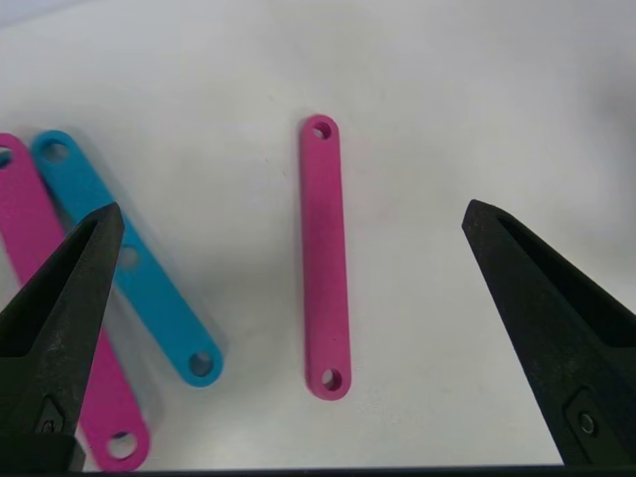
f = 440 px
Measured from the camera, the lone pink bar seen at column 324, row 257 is 19 centimeters away.
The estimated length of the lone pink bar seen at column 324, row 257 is 13 centimeters.
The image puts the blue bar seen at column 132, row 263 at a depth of 17 centimeters.
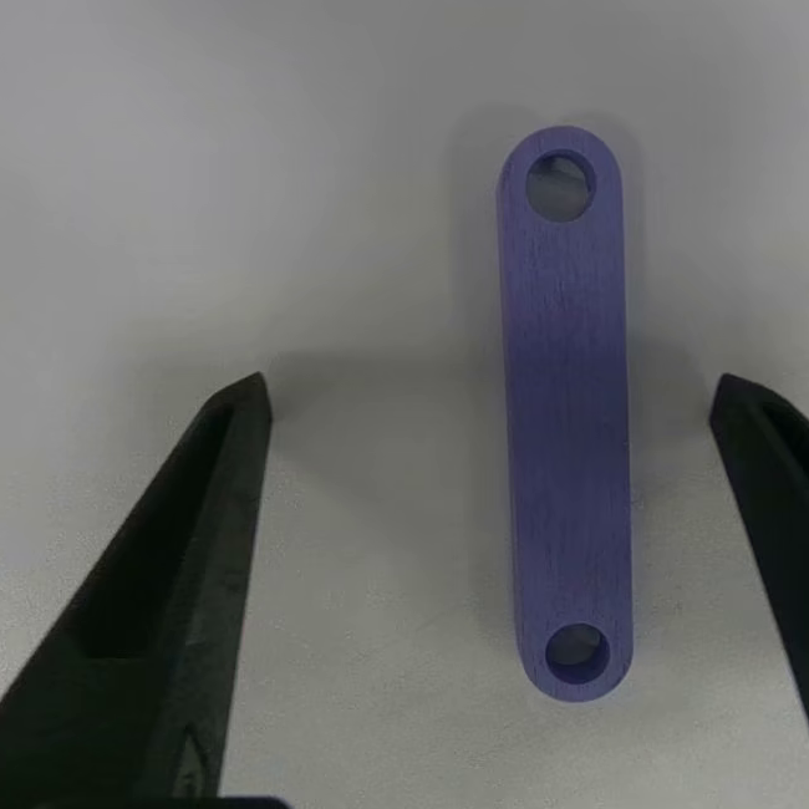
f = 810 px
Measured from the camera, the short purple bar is 12 centimeters away.
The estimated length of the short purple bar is 9 centimeters.
